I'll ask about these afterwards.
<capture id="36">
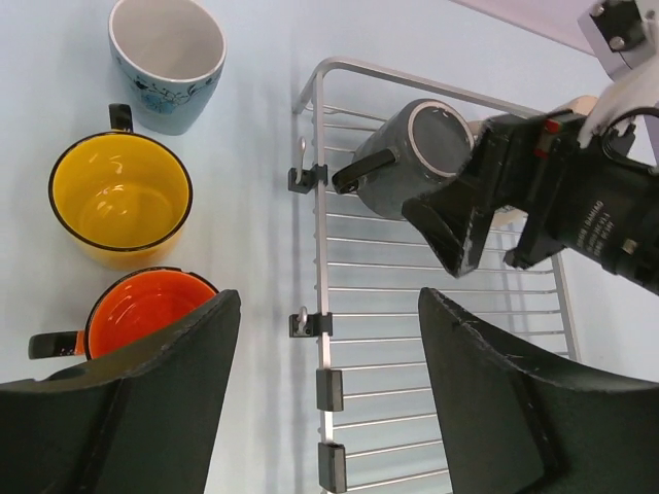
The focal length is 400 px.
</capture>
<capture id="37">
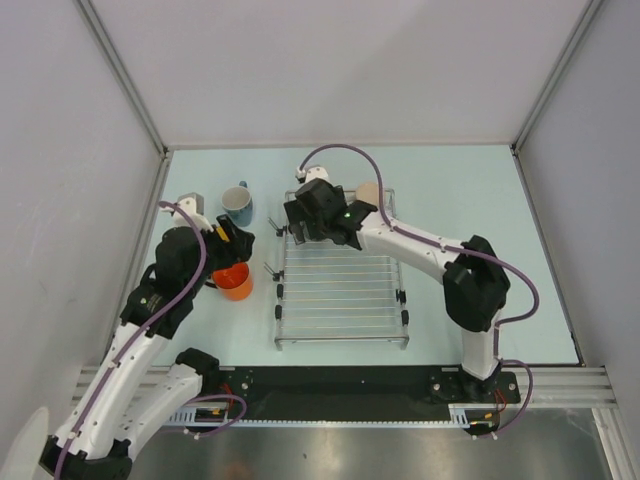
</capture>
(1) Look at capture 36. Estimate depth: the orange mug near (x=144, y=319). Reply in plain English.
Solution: Depth: 32.6 centimetres.
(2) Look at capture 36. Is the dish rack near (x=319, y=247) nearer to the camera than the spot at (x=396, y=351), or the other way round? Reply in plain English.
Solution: The dish rack near (x=319, y=247) is nearer the lens.
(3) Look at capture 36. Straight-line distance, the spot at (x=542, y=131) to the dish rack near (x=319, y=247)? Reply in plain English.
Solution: My estimate is 19.1 centimetres.
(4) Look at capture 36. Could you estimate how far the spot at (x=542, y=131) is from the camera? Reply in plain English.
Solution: It's roughly 20.8 centimetres from the lens.
